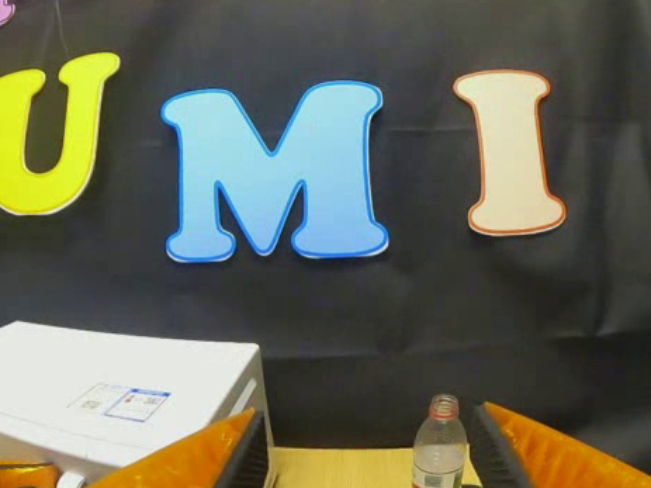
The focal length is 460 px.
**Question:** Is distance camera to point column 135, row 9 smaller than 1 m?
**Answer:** Yes.

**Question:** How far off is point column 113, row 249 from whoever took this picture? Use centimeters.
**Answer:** Its depth is about 69.2 cm.

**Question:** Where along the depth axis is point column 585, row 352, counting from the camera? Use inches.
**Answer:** I'd estimate 25.3 in.

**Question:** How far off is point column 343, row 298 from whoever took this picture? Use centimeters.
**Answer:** Looks like 68.5 cm.

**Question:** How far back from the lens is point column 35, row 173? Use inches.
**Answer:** The camera is 26.6 in from point column 35, row 173.

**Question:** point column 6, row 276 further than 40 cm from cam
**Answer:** Yes.

